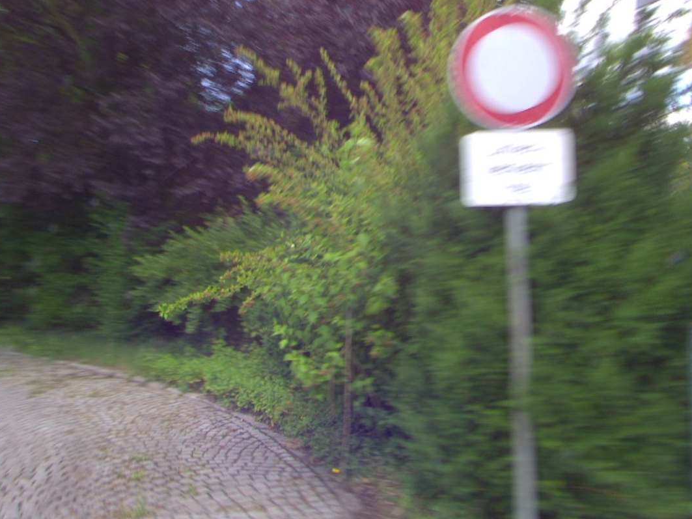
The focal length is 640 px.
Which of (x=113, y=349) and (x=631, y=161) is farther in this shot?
(x=113, y=349)

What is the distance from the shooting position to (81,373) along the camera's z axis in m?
9.53

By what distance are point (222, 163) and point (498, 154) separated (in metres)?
8.60

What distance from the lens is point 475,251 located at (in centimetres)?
351

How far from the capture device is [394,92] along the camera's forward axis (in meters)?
5.82

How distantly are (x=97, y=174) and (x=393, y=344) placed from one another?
9.38m

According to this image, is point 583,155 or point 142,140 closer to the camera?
point 583,155

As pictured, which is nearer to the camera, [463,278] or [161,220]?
[463,278]

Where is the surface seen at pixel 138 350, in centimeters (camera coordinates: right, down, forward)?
(-322, 135, 983)

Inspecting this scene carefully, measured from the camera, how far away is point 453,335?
3.45 m

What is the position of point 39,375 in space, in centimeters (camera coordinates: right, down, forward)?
(-434, 158, 891)

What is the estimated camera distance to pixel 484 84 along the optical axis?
3.16 metres

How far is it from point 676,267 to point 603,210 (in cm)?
46

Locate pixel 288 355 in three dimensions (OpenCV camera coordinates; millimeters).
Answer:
(-658, 1051, 7232)

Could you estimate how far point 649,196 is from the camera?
346 cm

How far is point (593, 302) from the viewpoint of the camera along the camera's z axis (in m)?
3.35

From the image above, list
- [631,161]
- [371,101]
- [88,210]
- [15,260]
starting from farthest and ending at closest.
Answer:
[15,260], [88,210], [371,101], [631,161]

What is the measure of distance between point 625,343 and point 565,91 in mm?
1217

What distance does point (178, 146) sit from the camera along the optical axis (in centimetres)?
1144

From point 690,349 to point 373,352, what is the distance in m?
2.52

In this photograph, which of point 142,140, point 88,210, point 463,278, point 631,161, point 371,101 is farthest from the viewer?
point 88,210

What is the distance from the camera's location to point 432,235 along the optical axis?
12.7 feet

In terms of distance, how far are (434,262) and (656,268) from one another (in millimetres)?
1112
